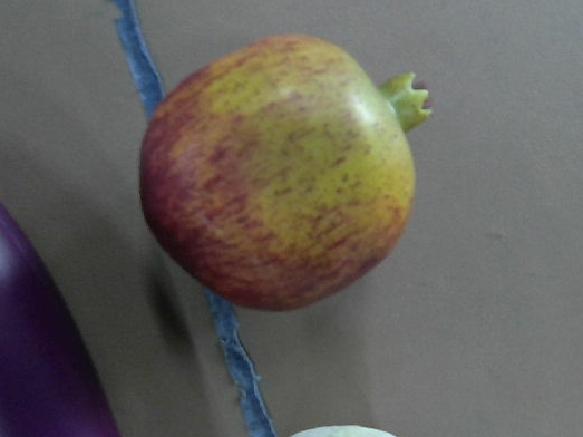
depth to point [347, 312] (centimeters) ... 19.3
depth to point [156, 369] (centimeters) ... 18.8
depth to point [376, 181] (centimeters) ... 12.8
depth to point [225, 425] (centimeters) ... 19.0
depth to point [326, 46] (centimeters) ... 13.5
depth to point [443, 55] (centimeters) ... 19.4
